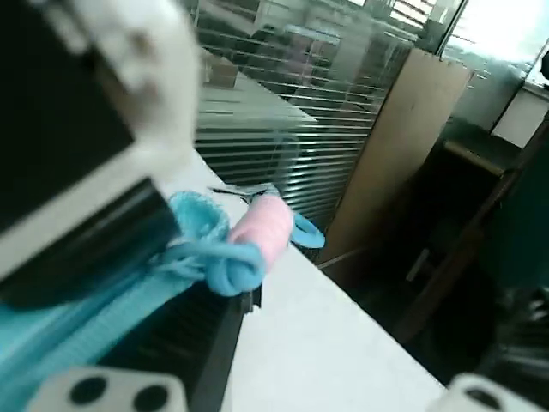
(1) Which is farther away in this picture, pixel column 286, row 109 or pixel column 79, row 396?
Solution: Pixel column 286, row 109.
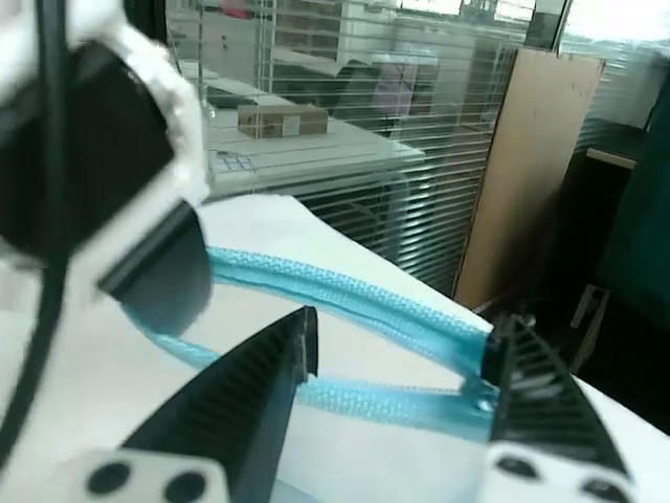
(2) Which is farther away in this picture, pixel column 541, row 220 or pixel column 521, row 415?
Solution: Pixel column 541, row 220.
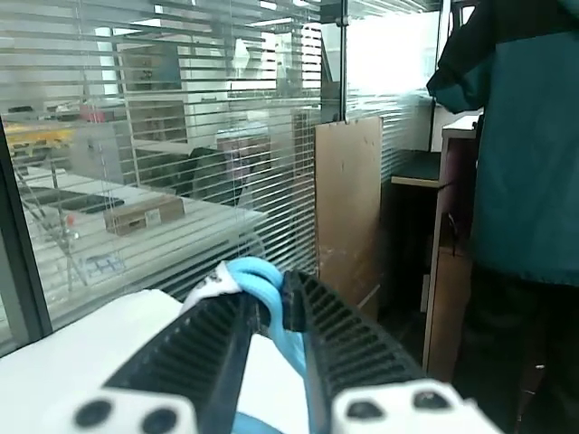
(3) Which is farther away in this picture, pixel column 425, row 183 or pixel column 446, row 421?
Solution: Pixel column 425, row 183.
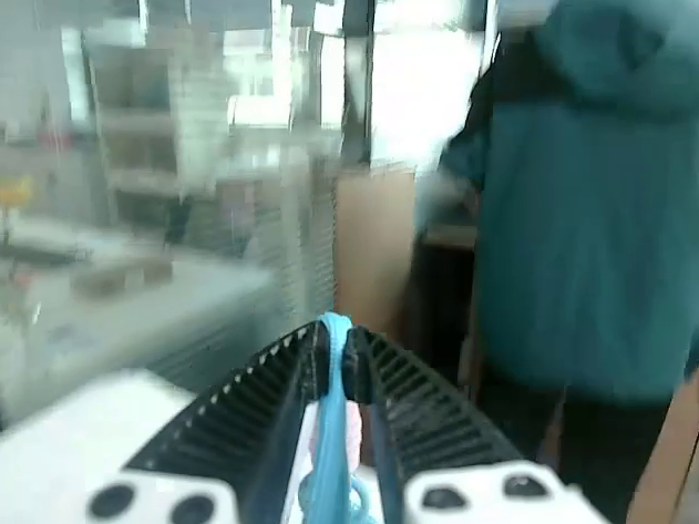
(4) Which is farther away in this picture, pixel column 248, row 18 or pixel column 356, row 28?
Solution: Pixel column 356, row 28.
